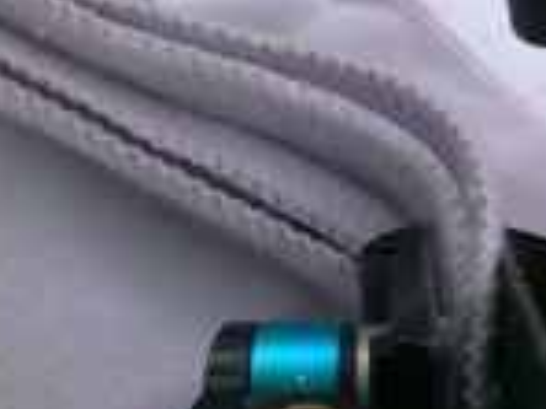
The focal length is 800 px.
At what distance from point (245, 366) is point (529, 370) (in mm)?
30

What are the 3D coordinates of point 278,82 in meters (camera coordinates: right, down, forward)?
(0.001, -0.017, 0.112)

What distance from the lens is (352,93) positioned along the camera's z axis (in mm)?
112

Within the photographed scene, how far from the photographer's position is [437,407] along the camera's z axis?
0.076 m

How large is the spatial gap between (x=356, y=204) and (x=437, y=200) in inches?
0.51

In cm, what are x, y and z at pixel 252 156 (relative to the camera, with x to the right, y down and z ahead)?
(-0.2, -0.7, 11.8)

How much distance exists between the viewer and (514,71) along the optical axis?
30.8 cm

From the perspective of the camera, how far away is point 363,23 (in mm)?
285

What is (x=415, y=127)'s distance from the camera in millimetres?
110

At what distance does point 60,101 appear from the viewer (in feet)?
0.412

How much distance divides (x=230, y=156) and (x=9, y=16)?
0.037 metres

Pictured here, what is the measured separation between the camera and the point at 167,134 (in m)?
0.121

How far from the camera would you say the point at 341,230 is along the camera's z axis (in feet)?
0.366
